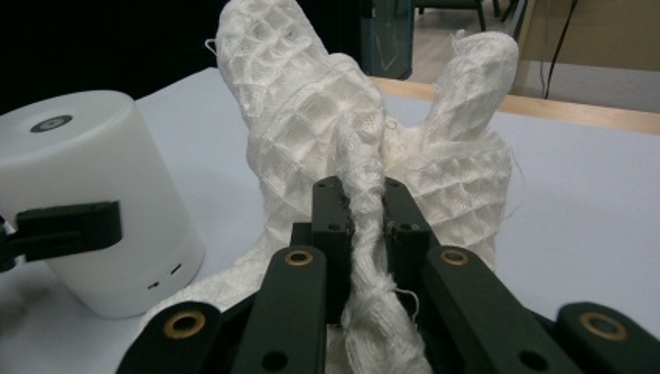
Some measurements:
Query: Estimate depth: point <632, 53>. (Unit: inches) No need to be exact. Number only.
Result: 47
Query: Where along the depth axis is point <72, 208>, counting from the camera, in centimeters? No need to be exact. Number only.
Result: 16
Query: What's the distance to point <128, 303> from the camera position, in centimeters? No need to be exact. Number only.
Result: 21
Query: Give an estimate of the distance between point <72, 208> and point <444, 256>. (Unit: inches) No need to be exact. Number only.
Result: 7
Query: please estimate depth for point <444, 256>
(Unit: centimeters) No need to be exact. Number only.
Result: 7
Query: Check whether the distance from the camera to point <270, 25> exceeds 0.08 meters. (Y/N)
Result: Y
